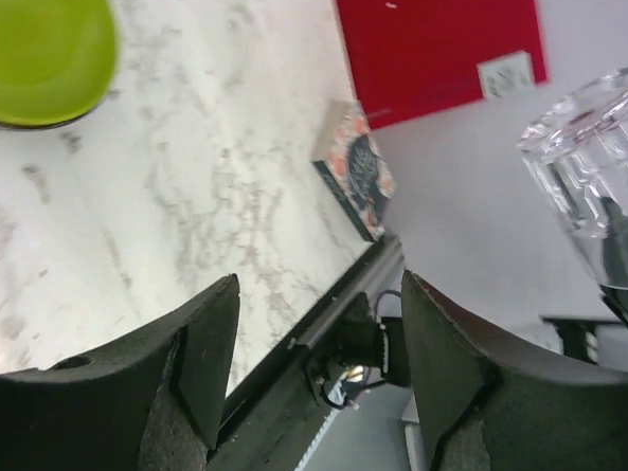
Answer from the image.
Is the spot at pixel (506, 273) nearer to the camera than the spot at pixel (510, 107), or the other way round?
The spot at pixel (510, 107)
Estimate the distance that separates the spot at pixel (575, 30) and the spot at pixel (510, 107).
13.1 cm
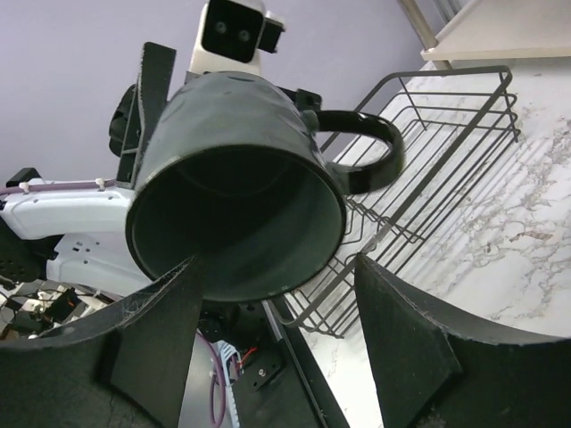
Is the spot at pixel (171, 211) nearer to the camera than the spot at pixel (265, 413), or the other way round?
The spot at pixel (171, 211)
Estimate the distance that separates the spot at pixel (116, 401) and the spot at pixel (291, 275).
10.8 cm
